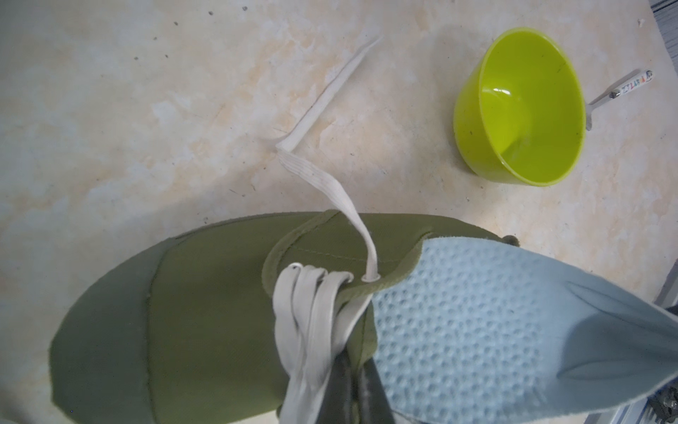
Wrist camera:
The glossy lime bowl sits 0.21 meters from the camera.
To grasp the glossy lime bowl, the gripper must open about 0.11 meters.
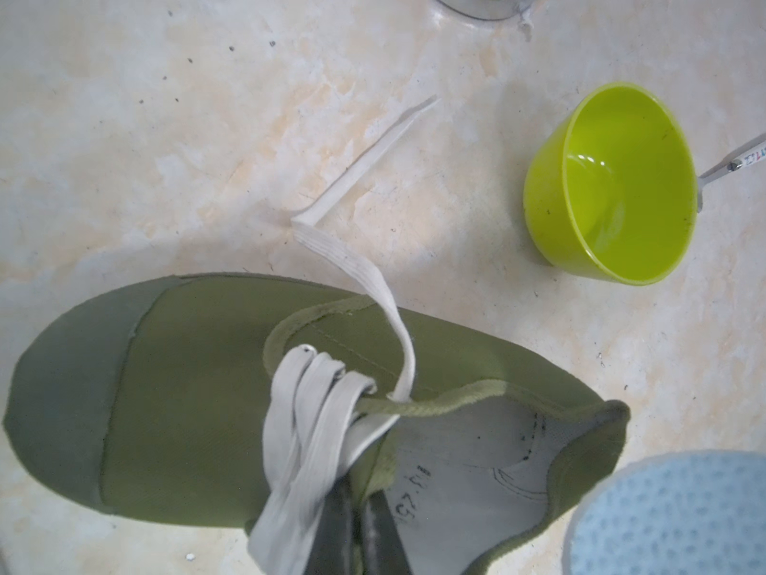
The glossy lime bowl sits 0.23 meters from the camera.
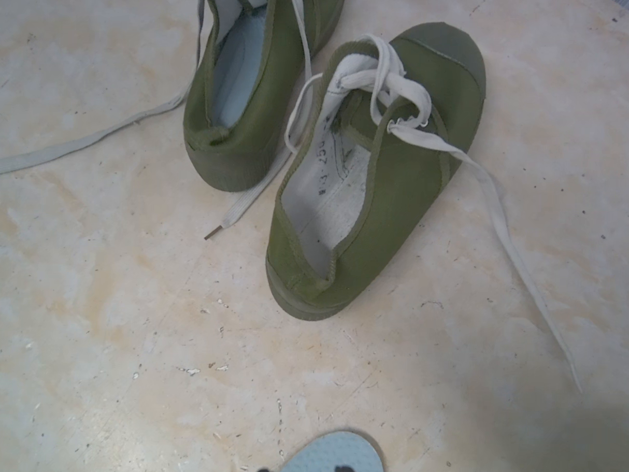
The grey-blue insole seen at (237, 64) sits 0.28 meters from the camera.
